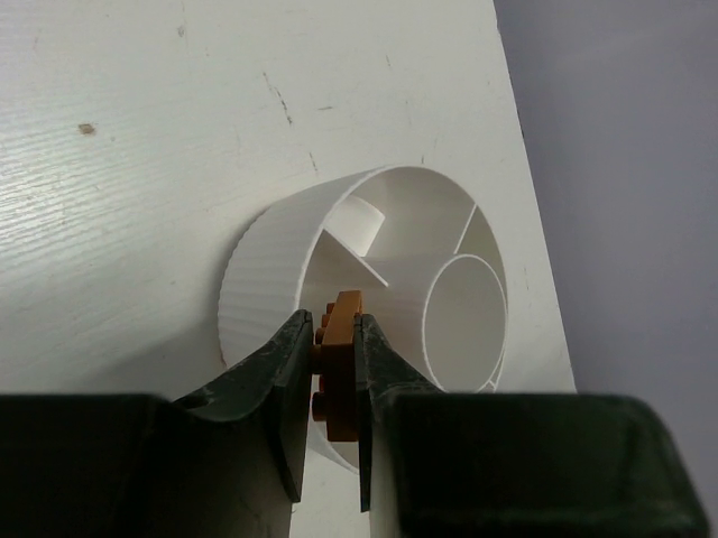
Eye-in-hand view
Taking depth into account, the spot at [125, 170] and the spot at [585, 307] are 52.0 centimetres apart.
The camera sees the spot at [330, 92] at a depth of 29.2 centimetres.
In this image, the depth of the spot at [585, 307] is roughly 53.6 centimetres.
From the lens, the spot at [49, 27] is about 19.2 centimetres away.
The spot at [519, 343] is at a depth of 44.8 centimetres.
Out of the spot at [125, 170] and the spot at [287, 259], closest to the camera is the spot at [287, 259].
